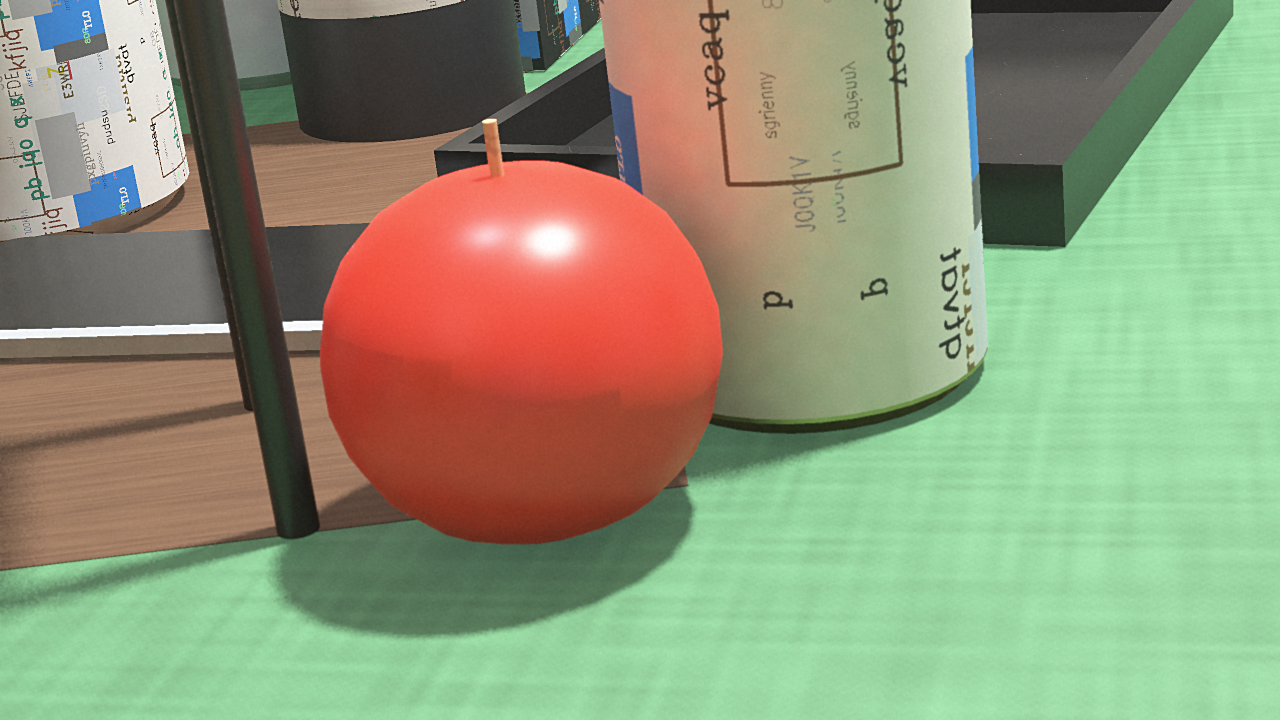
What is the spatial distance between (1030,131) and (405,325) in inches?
11.14

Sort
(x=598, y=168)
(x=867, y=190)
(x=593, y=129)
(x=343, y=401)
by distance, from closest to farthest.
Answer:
(x=343, y=401)
(x=867, y=190)
(x=598, y=168)
(x=593, y=129)

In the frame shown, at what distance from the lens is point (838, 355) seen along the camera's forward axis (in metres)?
0.412

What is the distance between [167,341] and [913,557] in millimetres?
211

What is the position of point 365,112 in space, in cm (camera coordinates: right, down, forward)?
(-8.7, -7.8, 66.4)

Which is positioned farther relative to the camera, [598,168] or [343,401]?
[598,168]

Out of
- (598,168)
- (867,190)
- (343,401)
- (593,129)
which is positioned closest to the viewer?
(343,401)

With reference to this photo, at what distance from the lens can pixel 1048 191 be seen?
504mm

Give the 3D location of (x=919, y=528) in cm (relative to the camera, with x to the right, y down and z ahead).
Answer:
(5.0, 3.0, 38.0)

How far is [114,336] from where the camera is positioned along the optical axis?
0.504m

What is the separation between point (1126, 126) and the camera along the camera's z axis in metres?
0.561

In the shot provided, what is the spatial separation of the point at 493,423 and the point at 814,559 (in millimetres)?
64

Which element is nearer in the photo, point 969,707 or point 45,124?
point 969,707

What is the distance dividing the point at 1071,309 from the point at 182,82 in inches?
7.88

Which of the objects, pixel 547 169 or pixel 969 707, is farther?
pixel 547 169

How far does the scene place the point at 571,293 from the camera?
1.162 feet

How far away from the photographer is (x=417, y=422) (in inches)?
14.06

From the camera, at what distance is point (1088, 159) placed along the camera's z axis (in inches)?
20.62

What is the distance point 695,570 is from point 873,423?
6.6 cm

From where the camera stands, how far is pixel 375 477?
0.373m

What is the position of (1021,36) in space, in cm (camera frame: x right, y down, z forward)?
(12.5, -10.6, 69.0)

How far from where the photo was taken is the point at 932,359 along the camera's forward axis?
16.55 inches

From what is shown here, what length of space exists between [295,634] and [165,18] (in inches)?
16.92
